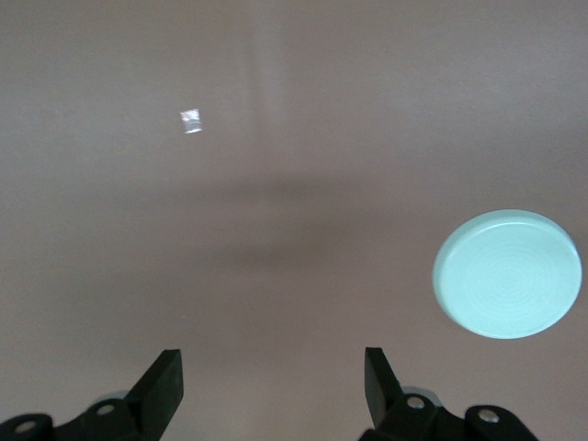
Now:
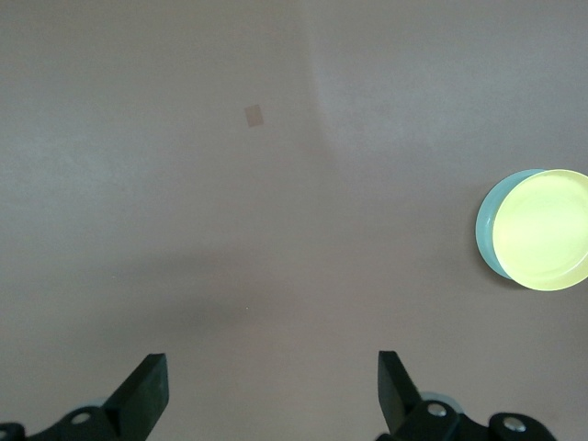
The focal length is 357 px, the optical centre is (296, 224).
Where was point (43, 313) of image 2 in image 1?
[6, 294]
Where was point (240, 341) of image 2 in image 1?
[177, 346]
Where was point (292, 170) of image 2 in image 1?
[229, 184]
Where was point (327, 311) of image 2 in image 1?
[262, 332]
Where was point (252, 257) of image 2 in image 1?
[188, 269]
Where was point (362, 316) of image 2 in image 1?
[298, 342]
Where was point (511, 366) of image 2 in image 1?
hidden
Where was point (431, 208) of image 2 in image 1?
[381, 240]
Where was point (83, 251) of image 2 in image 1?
[35, 242]
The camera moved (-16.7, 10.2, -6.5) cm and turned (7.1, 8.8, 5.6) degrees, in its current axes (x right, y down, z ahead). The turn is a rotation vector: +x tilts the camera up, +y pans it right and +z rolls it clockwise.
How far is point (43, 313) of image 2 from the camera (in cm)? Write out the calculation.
In image 1: (6, 294)
Lens distortion: small
Without the rotation = (6, 294) rotated by (-7.1, -8.8, -5.6) degrees = (-102, 394)
Disparity in x = -102 − 43 = -145 px
Pixels from centre = -102 − 296 = -398 px
Depth = (focal length × move right − pixels from centre × move ahead) ÷ disparity = (357 × (-16.7) − (-398) × (-6.5)) ÷ (-145) = (-5961.9 − 2587) ÷ (-145) = -8548.9 ÷ (-145) = 59.0 cm
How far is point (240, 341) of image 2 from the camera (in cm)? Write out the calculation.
In image 1: (177, 346)
Lens distortion: small
Without the rotation = (177, 346) rotated by (-7.1, -8.8, -5.6) degrees = (120, 424)
Disparity in x = 120 − 240 = -120 px
Pixels from centre = 120 − 296 = -176 px
Depth = (focal length × move right − pixels from centre × move ahead) ÷ disparity = (357 × (-16.7) − (-176) × (-6.5)) ÷ (-120) = (-5961.9 − 1144) ÷ (-120) = -7105.9 ÷ (-120) = 59.2 cm
